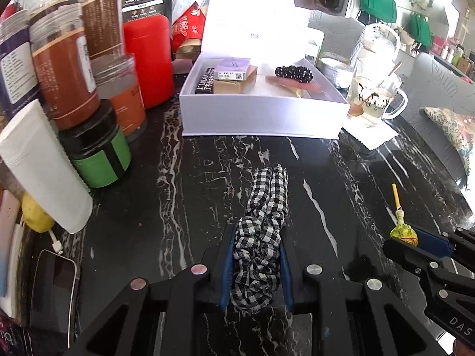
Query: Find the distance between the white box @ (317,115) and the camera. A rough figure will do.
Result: Roughly 25 centimeters.
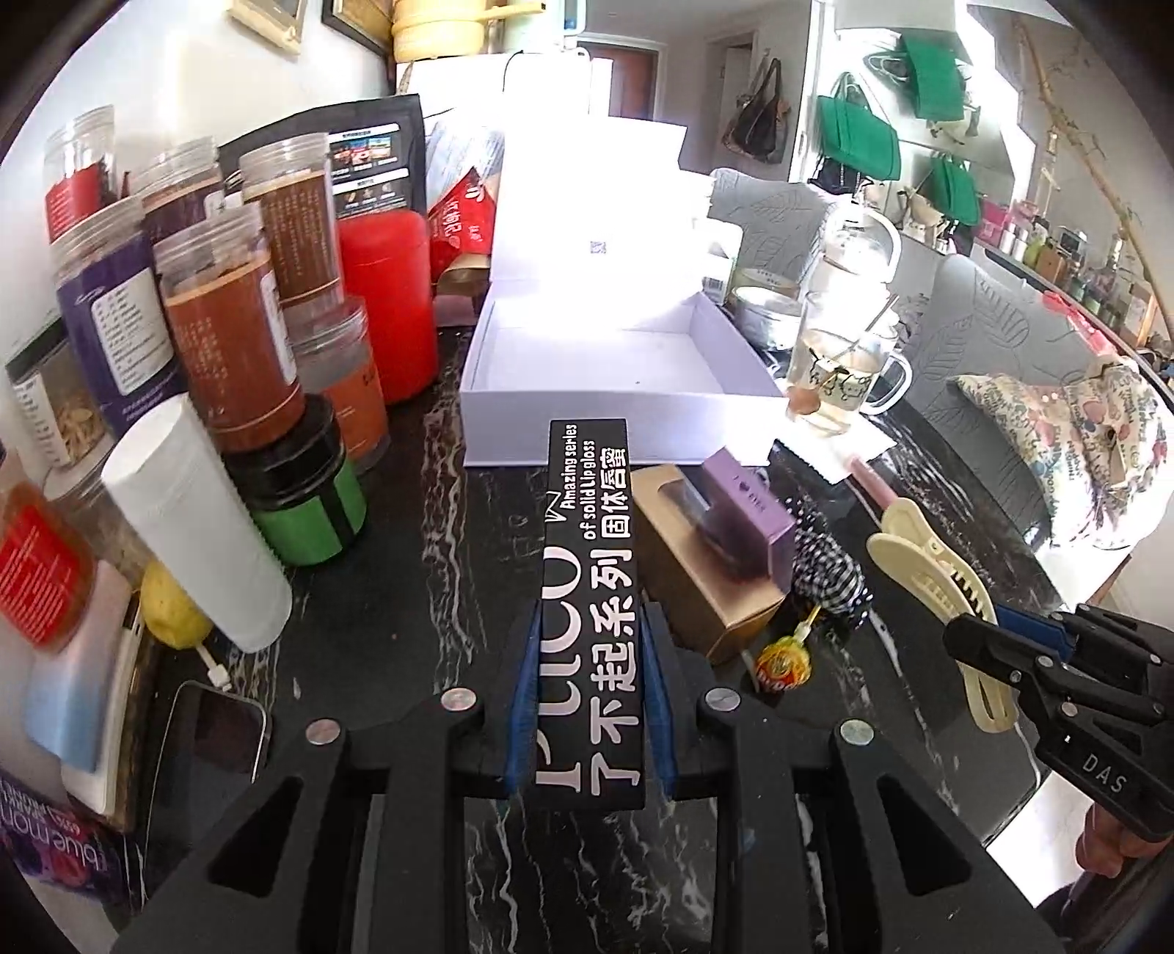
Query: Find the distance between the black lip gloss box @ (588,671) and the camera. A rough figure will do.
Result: Roughly 10 centimeters.
